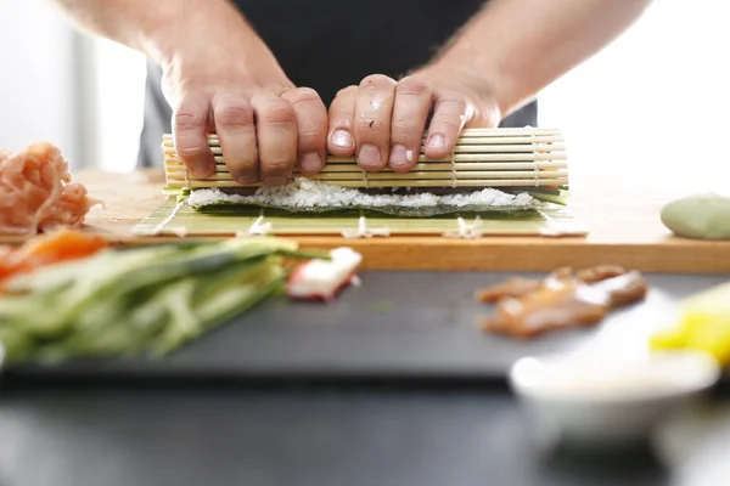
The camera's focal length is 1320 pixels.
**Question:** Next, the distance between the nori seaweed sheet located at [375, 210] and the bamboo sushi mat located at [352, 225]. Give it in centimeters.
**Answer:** 3

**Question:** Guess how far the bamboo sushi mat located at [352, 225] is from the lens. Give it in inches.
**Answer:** 30

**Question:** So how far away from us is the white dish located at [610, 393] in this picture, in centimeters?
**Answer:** 50

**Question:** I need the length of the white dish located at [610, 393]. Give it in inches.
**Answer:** 3

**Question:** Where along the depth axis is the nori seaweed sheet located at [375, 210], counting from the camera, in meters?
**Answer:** 0.78

